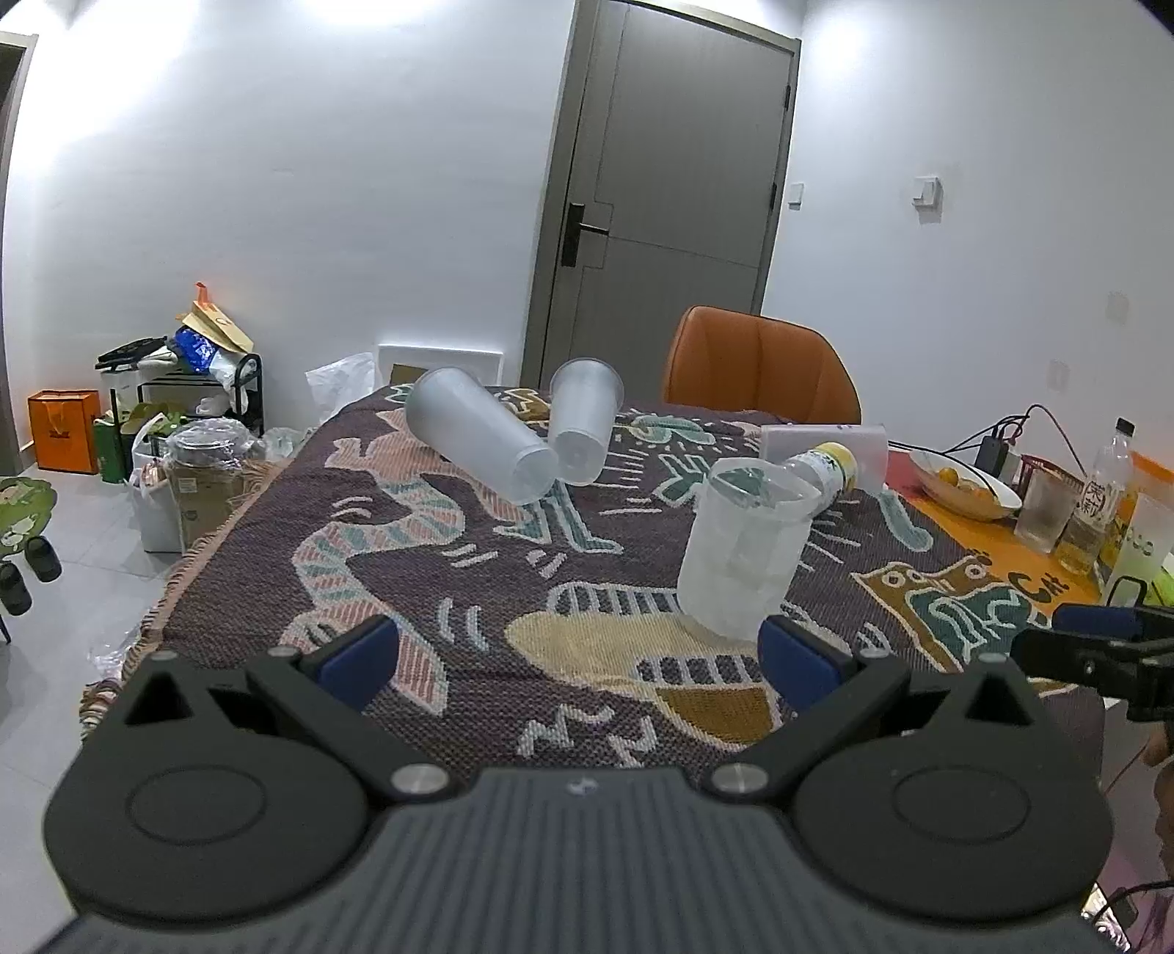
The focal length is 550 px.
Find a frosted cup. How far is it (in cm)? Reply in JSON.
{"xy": [450, 412], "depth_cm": 47.4}
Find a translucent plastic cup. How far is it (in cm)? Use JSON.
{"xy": [585, 389], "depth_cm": 56.9}
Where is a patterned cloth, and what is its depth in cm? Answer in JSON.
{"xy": [548, 647], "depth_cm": 30.0}
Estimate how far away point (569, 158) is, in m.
1.691
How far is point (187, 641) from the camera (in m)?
0.241
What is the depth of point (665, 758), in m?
0.240
